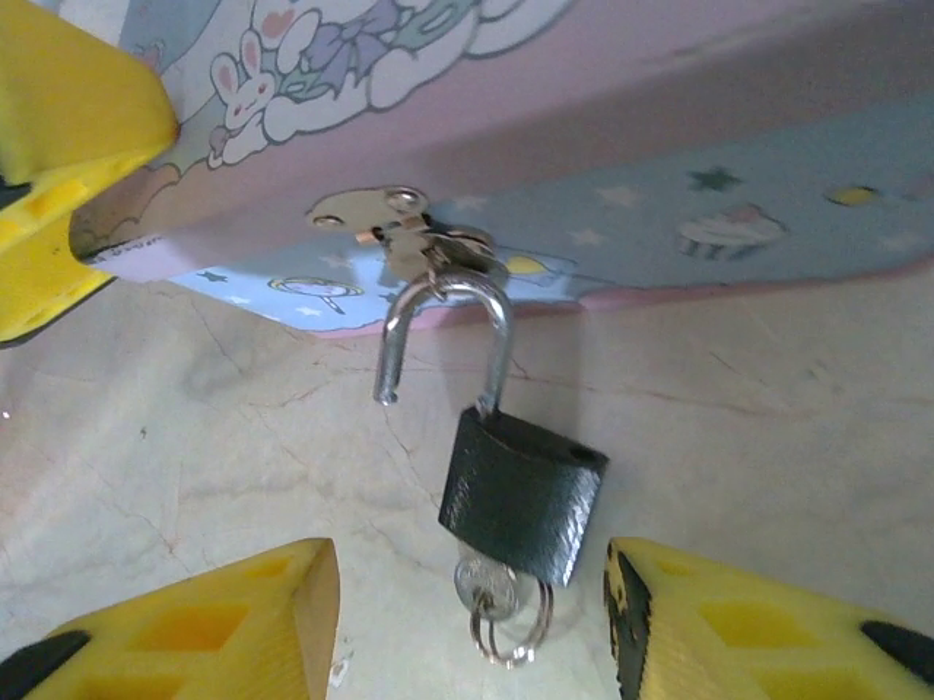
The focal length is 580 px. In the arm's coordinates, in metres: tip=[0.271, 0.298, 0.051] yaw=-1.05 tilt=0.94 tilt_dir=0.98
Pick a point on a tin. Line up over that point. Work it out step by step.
Tin: pixel (655, 131)
Where the gripper would land: (533, 566)
Gap right in the picture ≈ 0.043 m
Gap up in the picture ≈ 0.048 m
Picture right, in the arm's axes = (cos(yaw), sin(yaw)) = (cos(-1.05), sin(-1.05)) = (0.498, -0.867)
Picture up, in the arm's axes = (-sin(yaw), cos(yaw)) = (0.867, 0.498)
Move = gap right * picture right + gap up * picture up = 0.043 * (0.498, -0.867) + 0.048 * (0.867, 0.498) = (0.063, -0.013) m
New position = tip + move = (0.271, 0.298) + (0.063, -0.013) = (0.334, 0.285) m
Distance to move = sqrt(0.063^2 + (-0.013)^2) = 0.064 m
Lined up to begin with (within 0.02 m)? 0.064 >= 0.02, so no
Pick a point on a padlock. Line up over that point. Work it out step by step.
Padlock: pixel (521, 496)
Where the gripper would land: (533, 566)
Gap right in the picture ≈ 0.000 m
Gap up in the picture ≈ 0.013 m
Picture right, in the arm's axes = (cos(yaw), sin(yaw)) = (cos(-1.05), sin(-1.05)) = (0.498, -0.867)
Picture up, in the arm's axes = (-sin(yaw), cos(yaw)) = (0.867, 0.498)
Move = gap right * picture right + gap up * picture up = 0.000 * (0.498, -0.867) + 0.013 * (0.867, 0.498) = (0.011, 0.006) m
New position = tip + move = (0.271, 0.298) + (0.011, 0.006) = (0.282, 0.304) m
Distance to move = sqrt(0.011^2 + 0.006^2) = 0.013 m
Lined up to begin with (within 0.02 m)? 0.013 < 0.02, so yes
